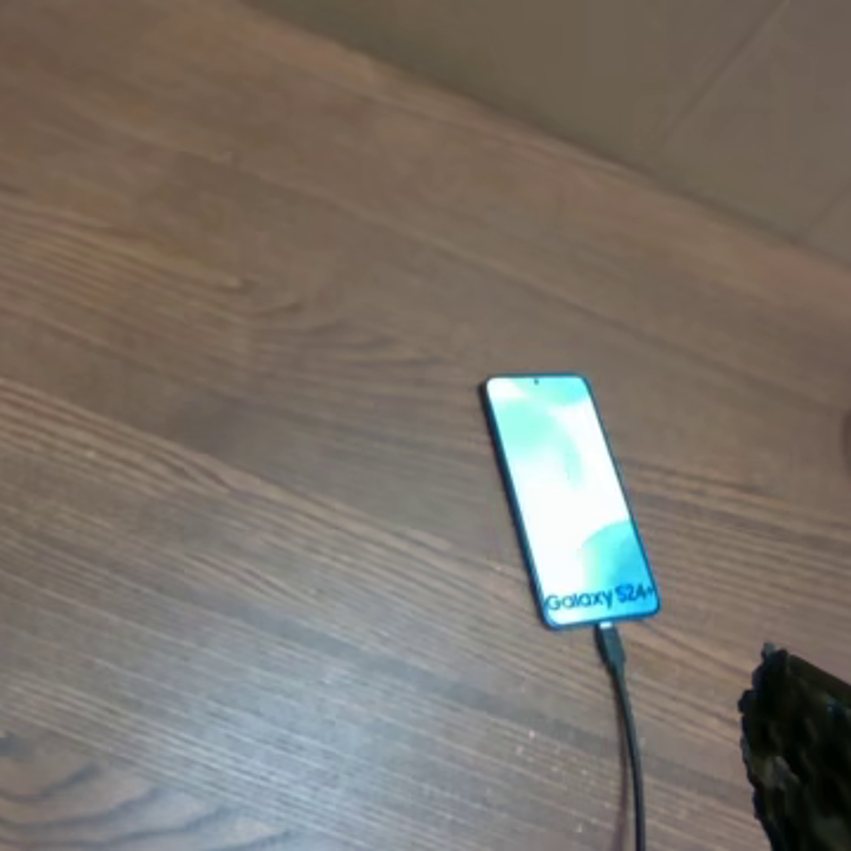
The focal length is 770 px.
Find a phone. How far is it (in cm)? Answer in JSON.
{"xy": [575, 521], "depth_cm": 45.2}
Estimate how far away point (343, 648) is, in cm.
39.4
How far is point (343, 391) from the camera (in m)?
0.462
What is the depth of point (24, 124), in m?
0.495
